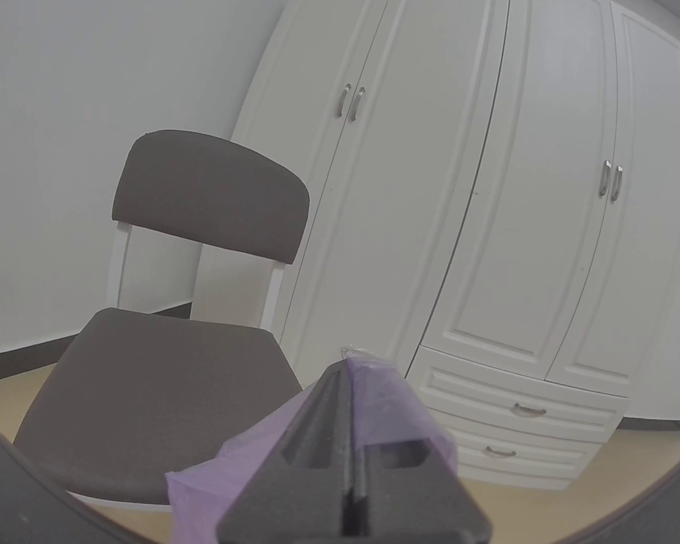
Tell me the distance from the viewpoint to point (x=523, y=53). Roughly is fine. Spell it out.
forty-nine centimetres
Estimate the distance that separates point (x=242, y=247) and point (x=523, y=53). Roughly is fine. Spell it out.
ninety-three centimetres
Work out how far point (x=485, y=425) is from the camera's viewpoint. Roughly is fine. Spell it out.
sixty-nine centimetres
